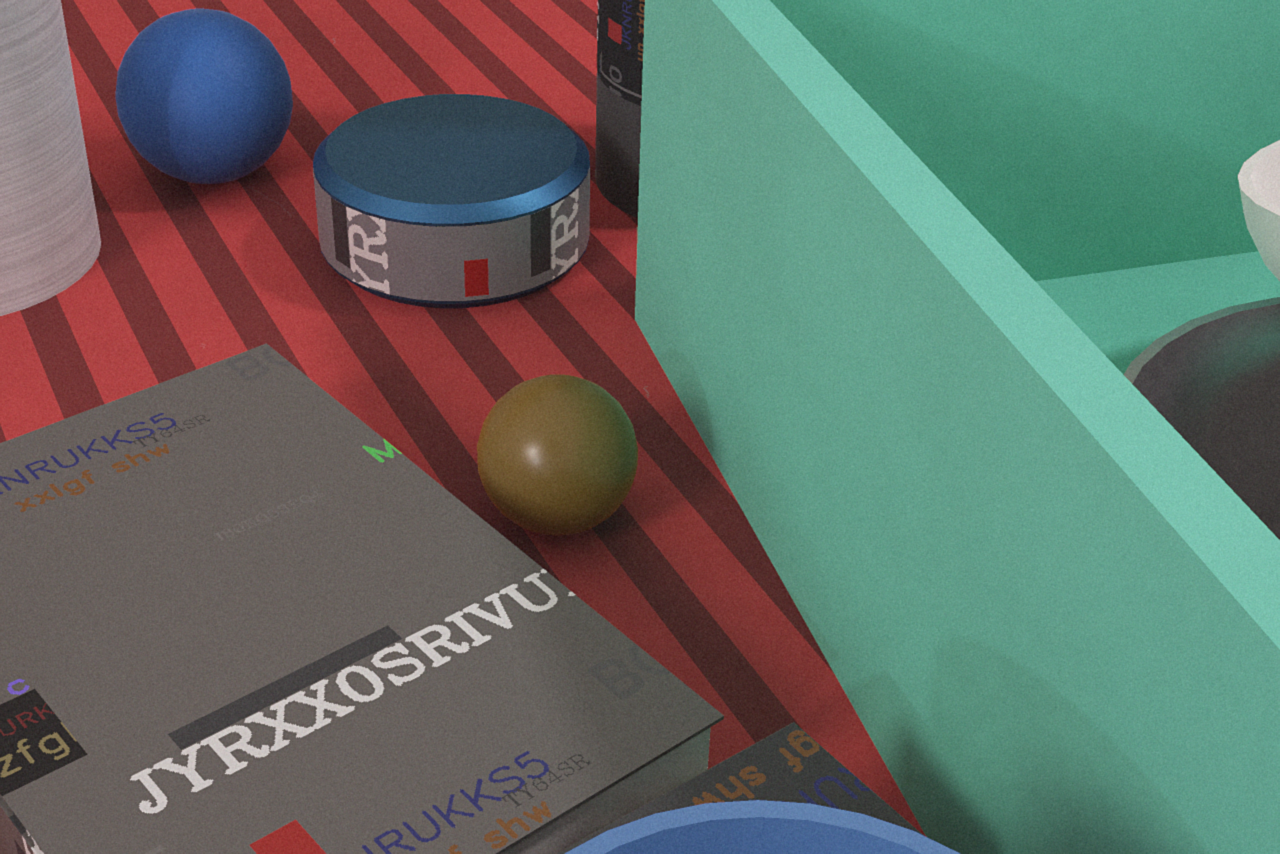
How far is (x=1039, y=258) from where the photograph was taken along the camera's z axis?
54.2 cm

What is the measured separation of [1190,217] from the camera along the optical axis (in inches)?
21.67

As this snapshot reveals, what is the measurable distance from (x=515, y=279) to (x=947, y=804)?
234 millimetres

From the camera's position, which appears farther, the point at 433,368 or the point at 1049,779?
the point at 433,368

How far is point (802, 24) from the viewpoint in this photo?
0.47m

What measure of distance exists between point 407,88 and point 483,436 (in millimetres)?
269

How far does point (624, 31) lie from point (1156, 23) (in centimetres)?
15.9

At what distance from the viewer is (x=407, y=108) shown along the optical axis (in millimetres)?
562

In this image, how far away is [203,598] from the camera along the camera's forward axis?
0.37 meters

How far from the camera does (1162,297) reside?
0.54 metres

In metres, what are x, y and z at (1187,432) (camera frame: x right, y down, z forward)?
(0.139, 0.001, 0.446)

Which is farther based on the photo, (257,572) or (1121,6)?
(1121,6)

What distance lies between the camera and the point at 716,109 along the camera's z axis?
426 mm

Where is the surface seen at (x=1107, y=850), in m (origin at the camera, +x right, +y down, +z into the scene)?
(0.077, 0.069, 0.288)

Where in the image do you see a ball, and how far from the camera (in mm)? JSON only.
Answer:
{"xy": [557, 454], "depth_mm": 415}

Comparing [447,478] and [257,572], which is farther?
[447,478]

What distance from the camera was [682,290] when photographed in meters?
0.47

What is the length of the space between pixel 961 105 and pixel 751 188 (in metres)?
0.12
